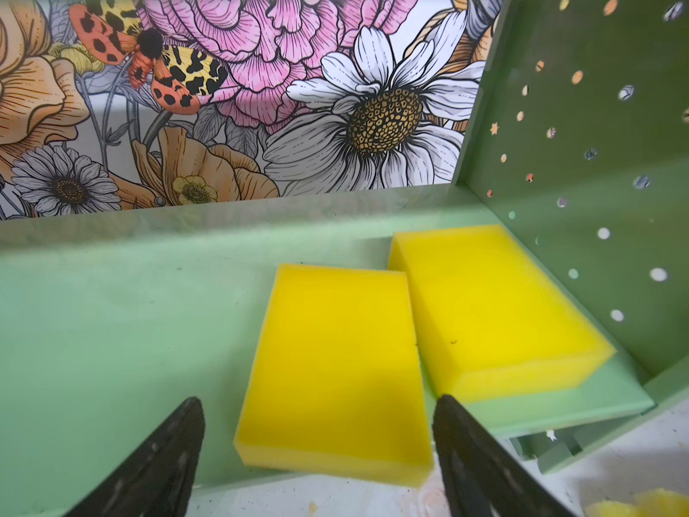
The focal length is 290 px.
Operator: Pixel [33, 331] or pixel [20, 234], which one's closer?
A) pixel [20, 234]
B) pixel [33, 331]
Robot: B) pixel [33, 331]
Operator: Of pixel [271, 419] and pixel [215, 252], which sits deeper in the scene?
A) pixel [271, 419]
B) pixel [215, 252]
Robot: B) pixel [215, 252]
Operator: Which is at a greater distance from the camera, pixel [475, 162] or pixel [249, 55]?
A) pixel [475, 162]
B) pixel [249, 55]
Robot: B) pixel [249, 55]
